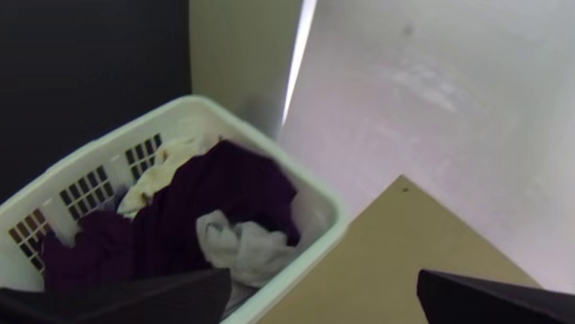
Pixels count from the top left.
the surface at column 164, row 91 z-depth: 1.18 metres
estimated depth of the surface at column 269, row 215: 0.45 metres
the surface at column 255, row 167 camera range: 0.49 metres
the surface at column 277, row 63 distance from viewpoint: 0.83 metres
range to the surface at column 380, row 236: 0.42 metres
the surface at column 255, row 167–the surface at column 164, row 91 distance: 0.87 metres
